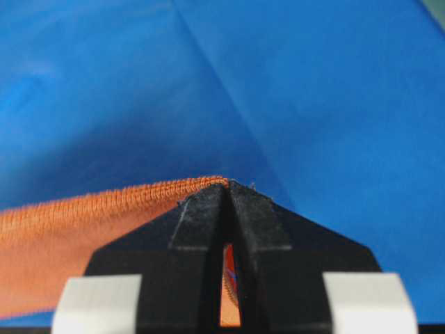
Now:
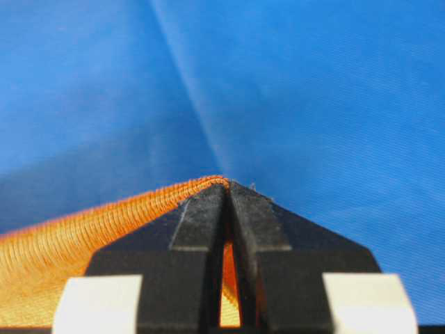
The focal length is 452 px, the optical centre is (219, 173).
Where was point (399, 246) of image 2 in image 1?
[399, 200]
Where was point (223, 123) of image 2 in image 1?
[253, 129]
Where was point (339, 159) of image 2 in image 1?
[344, 143]
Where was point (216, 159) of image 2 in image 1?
[251, 155]
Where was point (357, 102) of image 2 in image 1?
[352, 100]
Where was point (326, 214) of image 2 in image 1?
[339, 184]
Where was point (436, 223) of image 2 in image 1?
[426, 179]
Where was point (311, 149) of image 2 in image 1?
[322, 139]
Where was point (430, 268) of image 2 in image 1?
[427, 214]
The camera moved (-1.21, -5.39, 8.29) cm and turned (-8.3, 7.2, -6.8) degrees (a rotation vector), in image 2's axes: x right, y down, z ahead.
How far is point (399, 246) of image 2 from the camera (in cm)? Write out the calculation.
Match in image 1: (399, 200)
Lens distortion: small
Corrected for the turn = (399, 200) rotated by (8.3, -7.2, 6.8) degrees = (335, 152)
Disparity in y = 152 − 246 = -94 px
Pixels from centre = 152 − 173 = -21 px
Depth = (focal length × move down − pixels from centre × move ahead) / disparity = (452 × (-5.39) − (-21) × 8.29) / (-94) = (-2436.28 − (-174.09)) / (-94) = -2262.19 / (-94) = 24.1 cm
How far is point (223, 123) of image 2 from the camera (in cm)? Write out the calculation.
Match in image 1: (253, 129)
Lens distortion: small
Corrected for the turn = (253, 129) rotated by (8.3, -7.2, 6.8) degrees = (205, 63)
Disparity in y = 63 − 123 = -60 px
Pixels from centre = 63 − 173 = -110 px
Depth = (focal length × move down − pixels from centre × move ahead) / disparity = (452 × (-5.39) − (-110) × 8.29) / (-60) = (-2436.28 − (-911.9)) / (-60) = -1524.38 / (-60) = 25.4 cm
